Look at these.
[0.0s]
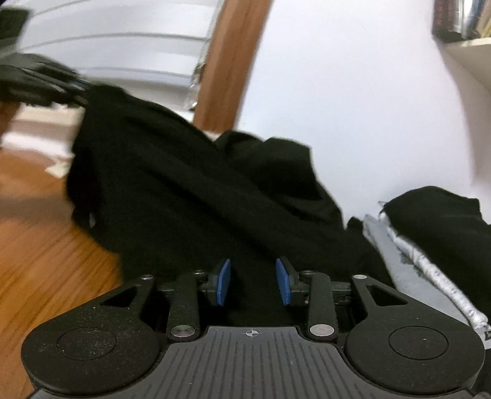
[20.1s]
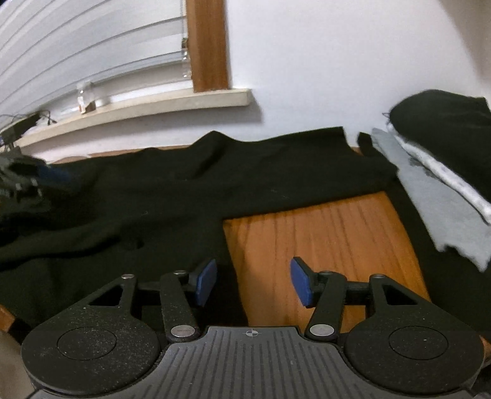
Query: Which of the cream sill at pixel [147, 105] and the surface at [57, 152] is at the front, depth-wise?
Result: cream sill at pixel [147, 105]
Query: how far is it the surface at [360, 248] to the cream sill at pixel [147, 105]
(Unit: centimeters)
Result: 44.0
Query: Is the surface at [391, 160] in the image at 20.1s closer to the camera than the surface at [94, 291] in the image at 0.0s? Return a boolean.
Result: False
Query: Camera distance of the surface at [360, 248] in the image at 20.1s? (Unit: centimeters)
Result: 22.1
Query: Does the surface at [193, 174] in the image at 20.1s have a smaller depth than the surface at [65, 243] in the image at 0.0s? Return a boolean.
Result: False
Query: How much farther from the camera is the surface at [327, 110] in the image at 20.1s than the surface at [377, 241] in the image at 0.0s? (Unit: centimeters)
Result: 5.7
